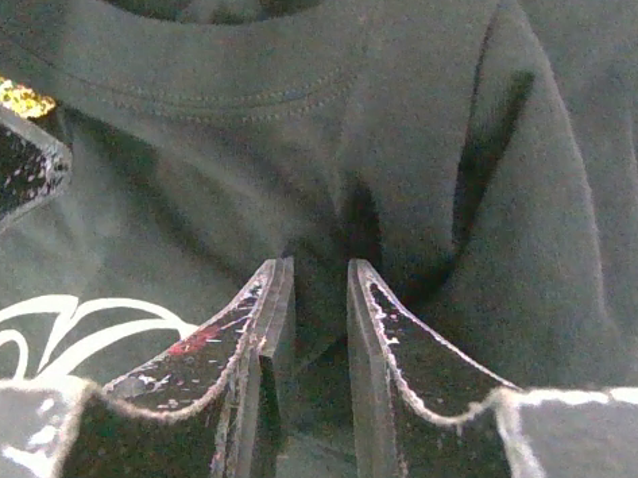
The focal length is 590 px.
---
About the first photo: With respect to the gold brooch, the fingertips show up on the right side of the frame.
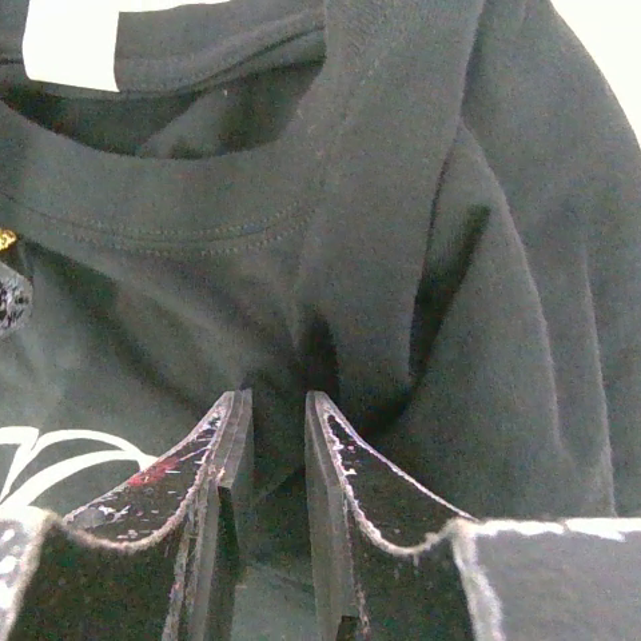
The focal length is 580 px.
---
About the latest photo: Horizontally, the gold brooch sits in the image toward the left.
